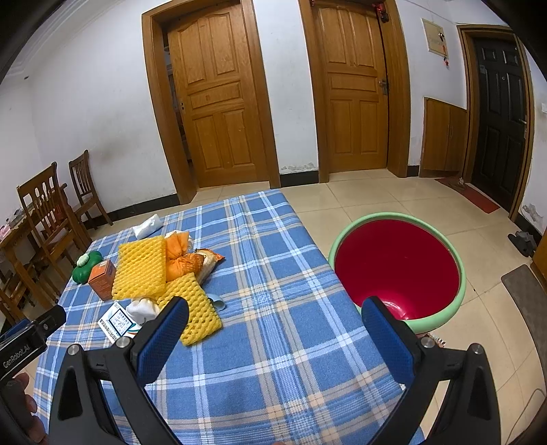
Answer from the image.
Find which of pixel (175,274) and pixel (404,345) lies farther from the camera. Return JSON.
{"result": "pixel (175,274)"}
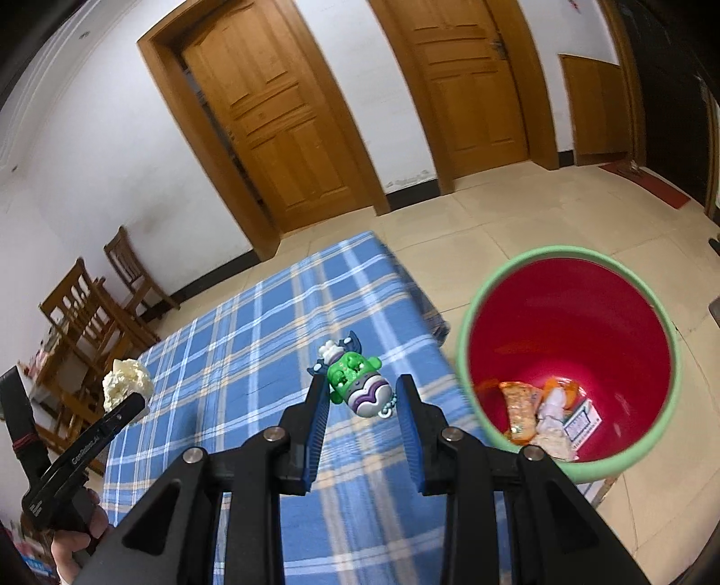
Find which of pixel (160,322) and pixel (202,196) lies farther from the camera. Return JSON.
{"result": "pixel (160,322)"}
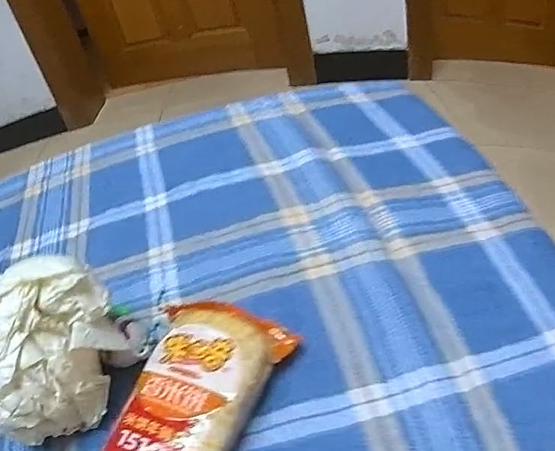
Find which of pixel (479,270) and pixel (497,333) lies farther from the camera. Return JSON.
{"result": "pixel (479,270)"}
